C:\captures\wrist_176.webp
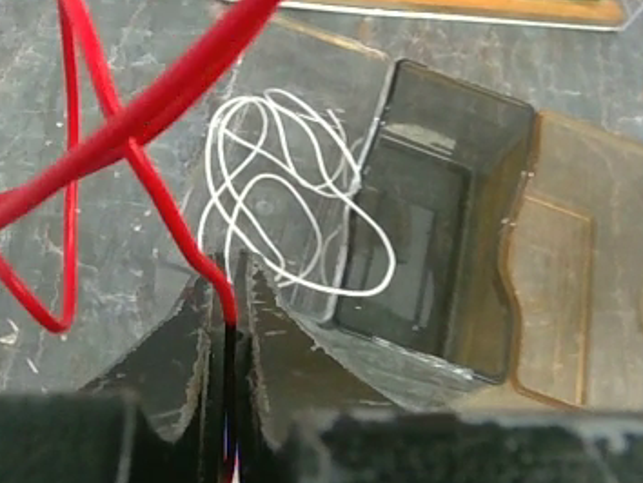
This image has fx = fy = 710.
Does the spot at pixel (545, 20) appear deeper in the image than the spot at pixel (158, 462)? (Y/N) Y.
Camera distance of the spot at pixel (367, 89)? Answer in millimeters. 451 mm.
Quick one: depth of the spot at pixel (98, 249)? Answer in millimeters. 361 mm.
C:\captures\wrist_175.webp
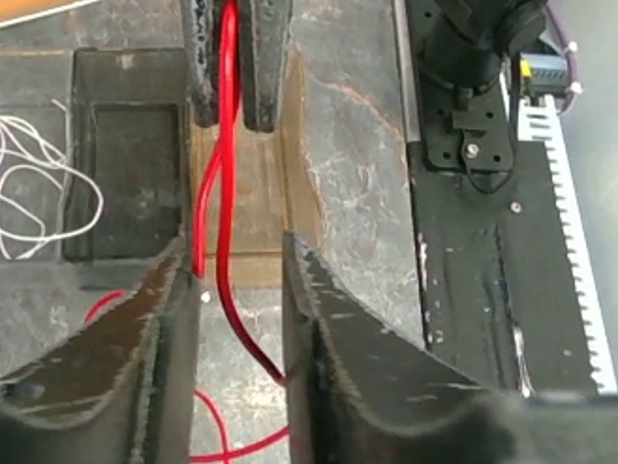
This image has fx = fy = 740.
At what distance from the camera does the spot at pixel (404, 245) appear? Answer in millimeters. 549 mm.
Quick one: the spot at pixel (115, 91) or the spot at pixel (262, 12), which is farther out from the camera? The spot at pixel (115, 91).
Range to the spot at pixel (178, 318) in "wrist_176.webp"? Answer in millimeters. 108 mm.
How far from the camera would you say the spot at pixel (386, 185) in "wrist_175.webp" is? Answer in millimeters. 567 mm.
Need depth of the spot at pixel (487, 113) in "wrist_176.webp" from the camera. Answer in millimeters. 400 mm.
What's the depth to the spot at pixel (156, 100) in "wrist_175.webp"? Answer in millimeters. 558 mm.
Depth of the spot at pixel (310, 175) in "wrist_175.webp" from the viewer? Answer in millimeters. 558 mm.
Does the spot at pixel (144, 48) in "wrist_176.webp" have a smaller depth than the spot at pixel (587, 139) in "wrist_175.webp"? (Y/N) Y.
